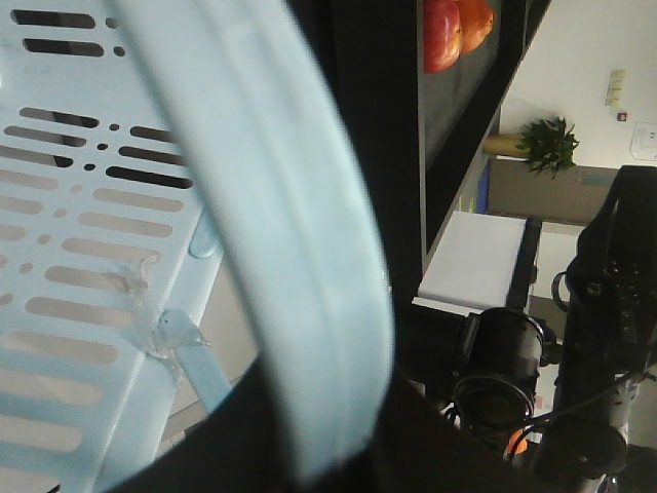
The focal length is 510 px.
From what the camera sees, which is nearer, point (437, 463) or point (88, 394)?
point (437, 463)

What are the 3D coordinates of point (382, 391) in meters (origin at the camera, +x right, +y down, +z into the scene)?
(0.010, 0.024, 0.075)

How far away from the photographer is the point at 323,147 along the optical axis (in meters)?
0.061

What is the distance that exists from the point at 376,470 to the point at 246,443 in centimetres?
1.7

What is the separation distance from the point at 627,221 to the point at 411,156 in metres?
0.341

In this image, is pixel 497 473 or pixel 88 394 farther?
pixel 88 394

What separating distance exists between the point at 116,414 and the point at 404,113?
500mm

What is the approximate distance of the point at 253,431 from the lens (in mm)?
69

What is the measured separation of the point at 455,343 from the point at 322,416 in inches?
14.67

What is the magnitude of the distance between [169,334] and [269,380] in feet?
0.513

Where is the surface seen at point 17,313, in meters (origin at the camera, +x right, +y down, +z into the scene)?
(-0.131, 0.038, 0.225)

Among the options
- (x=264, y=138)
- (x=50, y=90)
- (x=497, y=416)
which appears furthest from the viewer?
(x=497, y=416)

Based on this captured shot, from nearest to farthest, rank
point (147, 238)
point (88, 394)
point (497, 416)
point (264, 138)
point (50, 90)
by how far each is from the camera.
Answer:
point (264, 138) → point (88, 394) → point (147, 238) → point (50, 90) → point (497, 416)

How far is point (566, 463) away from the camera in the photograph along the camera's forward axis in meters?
0.347

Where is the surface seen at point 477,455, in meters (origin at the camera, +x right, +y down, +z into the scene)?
(0.021, 0.030, 0.066)

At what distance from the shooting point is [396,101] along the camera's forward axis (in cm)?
60.7

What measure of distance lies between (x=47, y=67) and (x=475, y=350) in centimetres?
36.1

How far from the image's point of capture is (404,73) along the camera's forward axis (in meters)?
0.584

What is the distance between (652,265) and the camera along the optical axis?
0.998 ft

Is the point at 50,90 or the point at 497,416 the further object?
the point at 497,416

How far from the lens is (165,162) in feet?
0.941

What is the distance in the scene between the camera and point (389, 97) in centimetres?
60.9

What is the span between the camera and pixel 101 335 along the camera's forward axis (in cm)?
21.3
